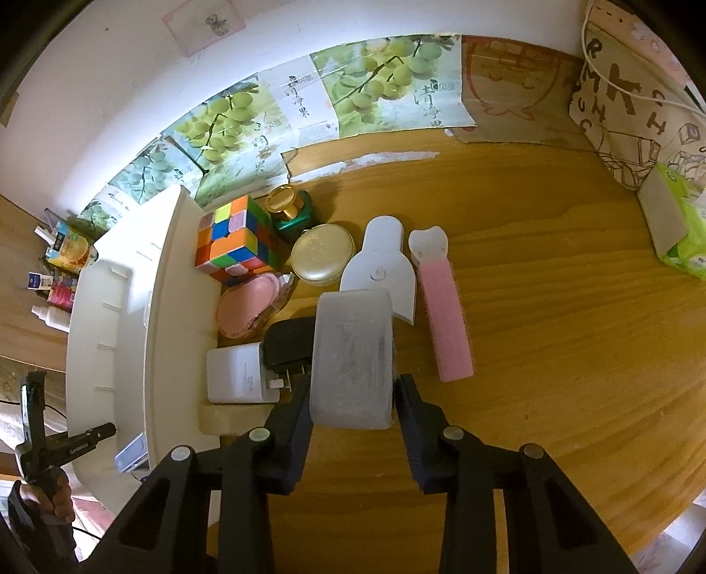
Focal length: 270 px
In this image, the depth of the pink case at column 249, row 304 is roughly 9 inches.
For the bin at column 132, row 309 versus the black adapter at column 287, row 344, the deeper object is the bin.
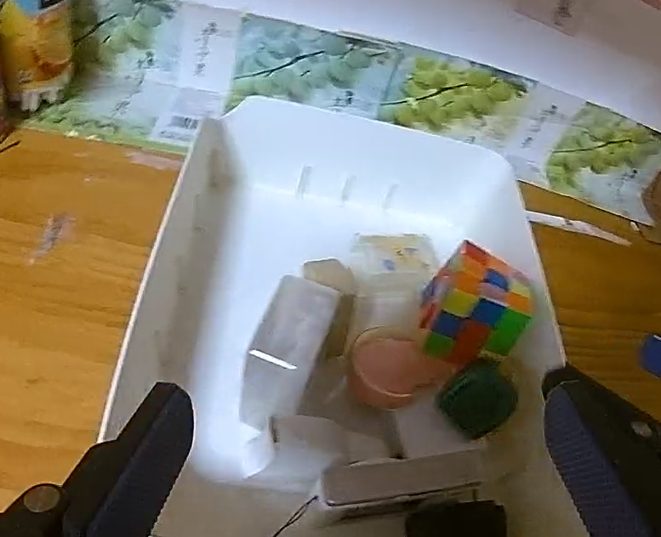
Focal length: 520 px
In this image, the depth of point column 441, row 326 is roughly 12 inches.
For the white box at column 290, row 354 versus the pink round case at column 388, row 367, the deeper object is the pink round case.
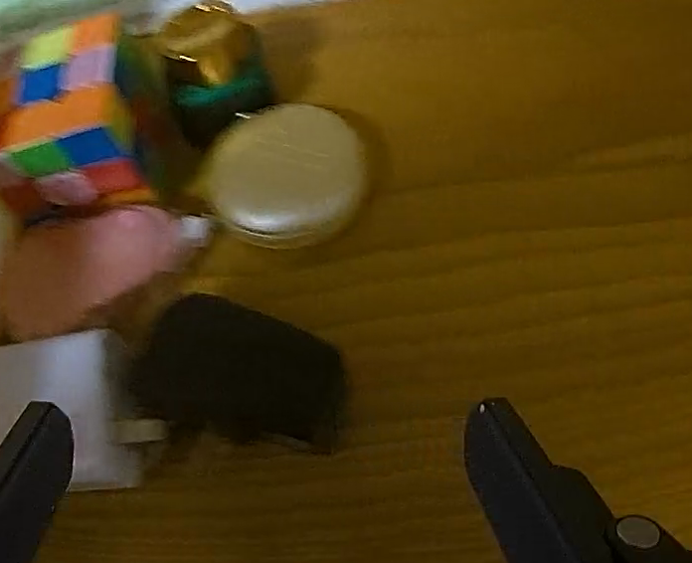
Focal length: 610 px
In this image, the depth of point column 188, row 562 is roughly 7 inches.
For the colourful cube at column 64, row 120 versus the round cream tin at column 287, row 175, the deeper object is the round cream tin.
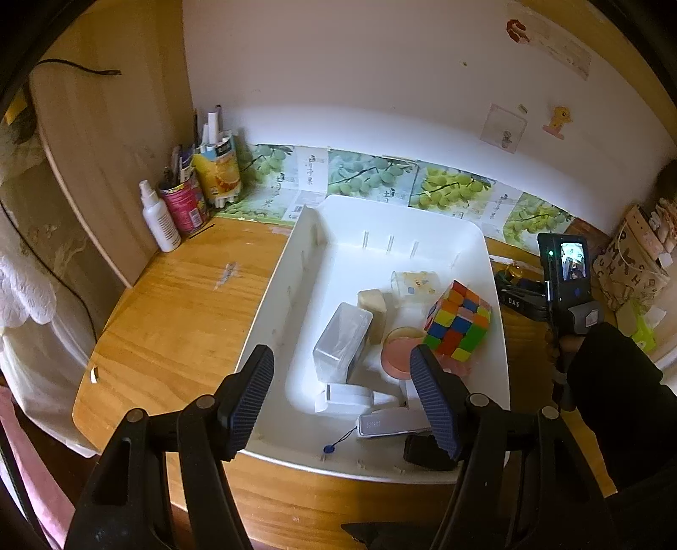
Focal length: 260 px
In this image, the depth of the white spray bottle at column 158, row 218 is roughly 13 inches.
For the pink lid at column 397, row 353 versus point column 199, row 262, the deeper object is point column 199, row 262.
